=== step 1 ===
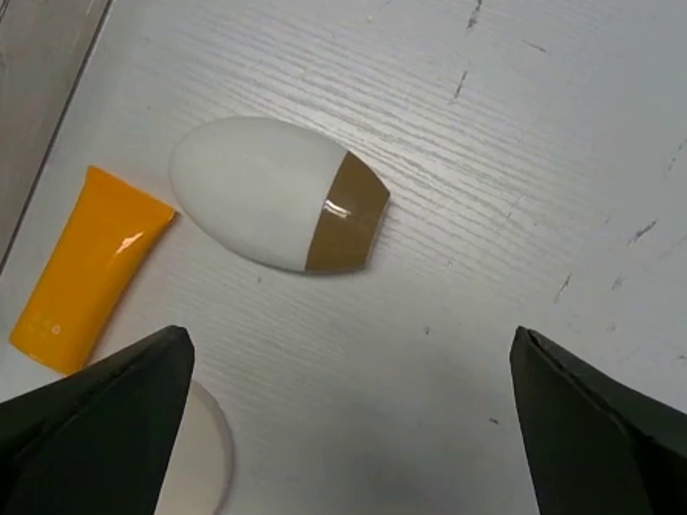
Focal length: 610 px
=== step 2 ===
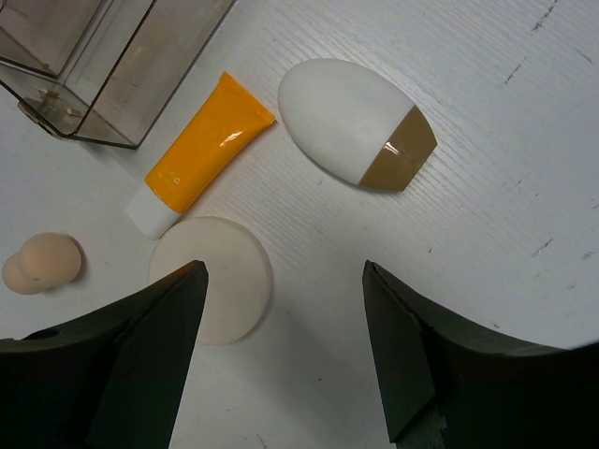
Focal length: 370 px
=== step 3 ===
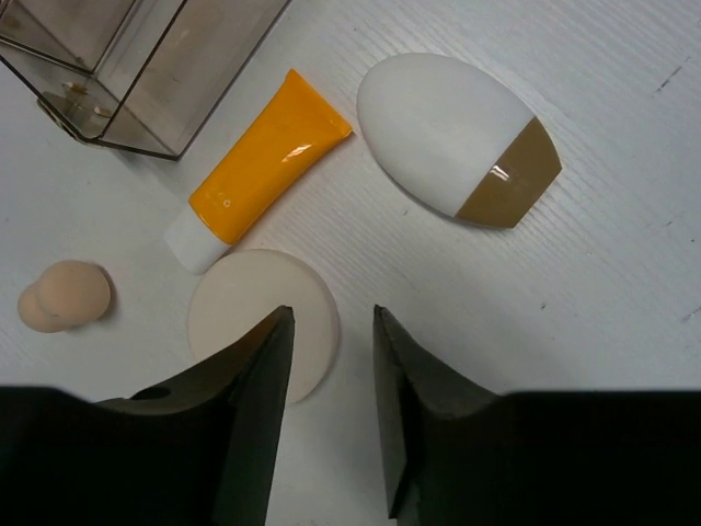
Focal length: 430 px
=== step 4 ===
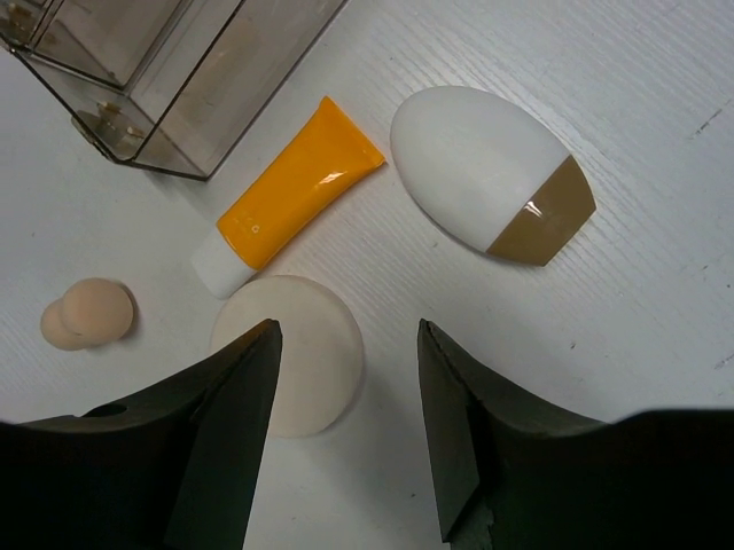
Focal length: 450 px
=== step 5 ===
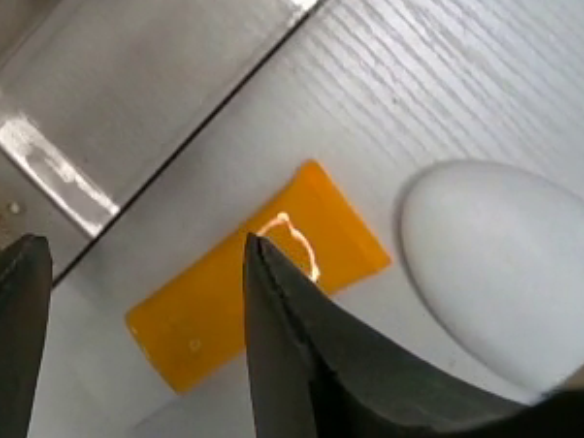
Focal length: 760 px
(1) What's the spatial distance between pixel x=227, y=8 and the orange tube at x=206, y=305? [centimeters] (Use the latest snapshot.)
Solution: 10.7 cm
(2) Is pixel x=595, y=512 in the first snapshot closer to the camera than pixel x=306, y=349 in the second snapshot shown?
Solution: yes
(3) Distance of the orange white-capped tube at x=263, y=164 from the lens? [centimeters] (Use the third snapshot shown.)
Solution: 21.9 cm
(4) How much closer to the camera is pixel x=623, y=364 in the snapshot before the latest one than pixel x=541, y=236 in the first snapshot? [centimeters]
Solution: 6.4 cm
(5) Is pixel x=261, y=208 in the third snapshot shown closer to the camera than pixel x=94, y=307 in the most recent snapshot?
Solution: yes
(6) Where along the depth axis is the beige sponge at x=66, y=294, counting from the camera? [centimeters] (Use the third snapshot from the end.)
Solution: 23.8 cm
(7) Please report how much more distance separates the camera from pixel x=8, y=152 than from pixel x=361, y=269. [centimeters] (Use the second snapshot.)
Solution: 4.3 cm
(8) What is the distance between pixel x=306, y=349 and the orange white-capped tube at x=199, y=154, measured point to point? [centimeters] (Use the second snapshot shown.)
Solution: 14.8 cm
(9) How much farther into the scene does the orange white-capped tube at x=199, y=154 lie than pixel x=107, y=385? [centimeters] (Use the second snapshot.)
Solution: 16.0 cm
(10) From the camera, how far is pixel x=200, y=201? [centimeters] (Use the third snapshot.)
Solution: 22.7 cm
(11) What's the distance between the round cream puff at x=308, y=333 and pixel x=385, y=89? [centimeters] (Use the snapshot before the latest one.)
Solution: 13.3 cm
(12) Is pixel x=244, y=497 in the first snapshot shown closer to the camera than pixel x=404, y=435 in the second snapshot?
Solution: no
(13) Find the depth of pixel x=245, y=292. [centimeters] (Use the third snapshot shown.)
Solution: 23.8 cm
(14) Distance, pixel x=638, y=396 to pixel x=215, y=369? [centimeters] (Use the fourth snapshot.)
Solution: 19.6 cm
